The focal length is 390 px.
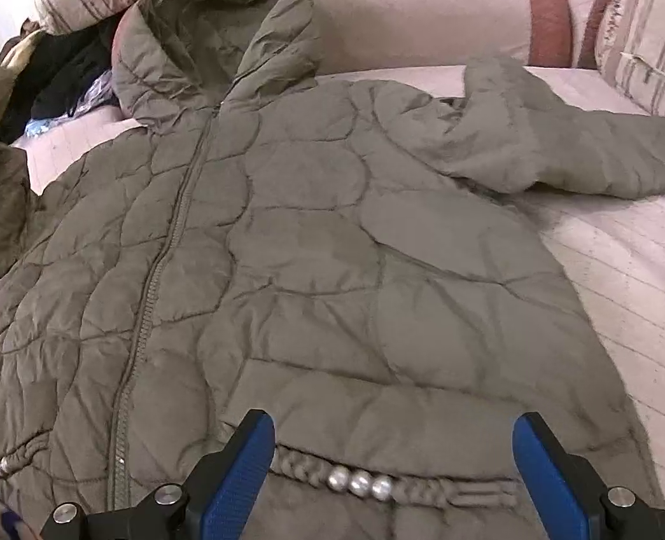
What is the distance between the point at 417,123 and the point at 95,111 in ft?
2.045

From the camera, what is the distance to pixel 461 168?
279mm

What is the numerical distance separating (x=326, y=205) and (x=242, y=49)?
1.163 ft

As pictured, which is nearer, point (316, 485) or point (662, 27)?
point (316, 485)

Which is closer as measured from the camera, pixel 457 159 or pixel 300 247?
pixel 300 247

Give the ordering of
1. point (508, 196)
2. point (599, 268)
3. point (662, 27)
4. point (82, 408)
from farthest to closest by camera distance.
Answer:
point (662, 27)
point (508, 196)
point (599, 268)
point (82, 408)

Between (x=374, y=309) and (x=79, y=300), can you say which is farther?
(x=79, y=300)

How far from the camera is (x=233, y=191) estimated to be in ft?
1.063

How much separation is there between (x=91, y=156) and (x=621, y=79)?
799 millimetres

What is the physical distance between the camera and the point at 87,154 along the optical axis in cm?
43.4

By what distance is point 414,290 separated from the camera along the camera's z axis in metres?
0.207

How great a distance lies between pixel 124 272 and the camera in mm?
268

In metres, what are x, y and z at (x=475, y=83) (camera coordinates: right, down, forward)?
(0.119, -0.170, 0.303)

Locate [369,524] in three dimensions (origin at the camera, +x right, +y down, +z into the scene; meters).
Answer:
(0.012, 0.105, 0.138)

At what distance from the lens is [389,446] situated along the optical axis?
6.10 inches

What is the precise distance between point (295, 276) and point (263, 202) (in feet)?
0.336

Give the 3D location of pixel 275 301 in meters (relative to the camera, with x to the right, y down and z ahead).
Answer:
(-0.032, 0.017, 0.219)

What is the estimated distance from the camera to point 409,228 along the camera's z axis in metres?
0.249

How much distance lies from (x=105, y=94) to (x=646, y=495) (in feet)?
2.895

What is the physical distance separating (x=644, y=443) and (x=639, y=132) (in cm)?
38.9

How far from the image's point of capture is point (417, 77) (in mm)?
520

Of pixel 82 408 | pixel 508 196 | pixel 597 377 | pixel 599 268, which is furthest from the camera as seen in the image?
pixel 508 196

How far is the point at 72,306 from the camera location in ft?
0.815
